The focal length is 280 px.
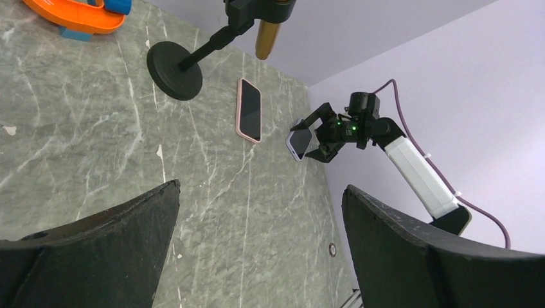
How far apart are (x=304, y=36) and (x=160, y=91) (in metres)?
0.411

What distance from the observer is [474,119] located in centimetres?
72.3

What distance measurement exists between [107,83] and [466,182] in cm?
83.9

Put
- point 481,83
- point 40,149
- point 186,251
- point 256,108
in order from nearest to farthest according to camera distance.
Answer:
point 40,149 → point 186,251 → point 256,108 → point 481,83

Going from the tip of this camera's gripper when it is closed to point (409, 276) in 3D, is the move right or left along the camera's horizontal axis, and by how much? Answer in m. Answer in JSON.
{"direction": "right", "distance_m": 0.045}

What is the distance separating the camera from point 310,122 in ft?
2.394

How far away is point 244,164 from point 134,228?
1.631 ft

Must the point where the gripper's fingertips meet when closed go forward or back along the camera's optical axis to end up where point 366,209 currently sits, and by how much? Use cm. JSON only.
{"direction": "back", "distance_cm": 3.8}

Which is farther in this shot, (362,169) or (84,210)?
(362,169)

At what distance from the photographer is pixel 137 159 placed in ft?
1.321

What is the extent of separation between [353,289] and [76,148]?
83.5 centimetres

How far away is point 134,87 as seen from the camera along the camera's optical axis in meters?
0.430

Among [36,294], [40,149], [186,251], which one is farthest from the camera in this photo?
[186,251]

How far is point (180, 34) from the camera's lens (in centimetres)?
54.6

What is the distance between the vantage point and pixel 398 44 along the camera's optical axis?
2.748 ft

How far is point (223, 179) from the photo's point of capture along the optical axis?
535 millimetres

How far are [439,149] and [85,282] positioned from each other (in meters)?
0.865

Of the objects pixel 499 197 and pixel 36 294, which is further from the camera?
pixel 499 197

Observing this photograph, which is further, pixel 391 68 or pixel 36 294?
pixel 391 68

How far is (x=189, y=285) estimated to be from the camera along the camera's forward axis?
1.365ft

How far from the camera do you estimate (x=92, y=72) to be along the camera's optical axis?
0.384 m

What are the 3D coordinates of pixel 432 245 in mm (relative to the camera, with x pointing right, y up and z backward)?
(41, -23, -71)

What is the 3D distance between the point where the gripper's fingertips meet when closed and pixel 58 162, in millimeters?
300

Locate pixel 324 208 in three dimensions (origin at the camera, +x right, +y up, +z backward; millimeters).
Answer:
(159, -160, -844)

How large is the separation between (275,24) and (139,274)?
393mm

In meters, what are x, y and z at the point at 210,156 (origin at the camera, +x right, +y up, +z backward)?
(-0.115, -0.001, -0.522)

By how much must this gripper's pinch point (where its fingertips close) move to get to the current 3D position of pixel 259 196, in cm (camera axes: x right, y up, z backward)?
(-2.0, -7.2, -46.1)
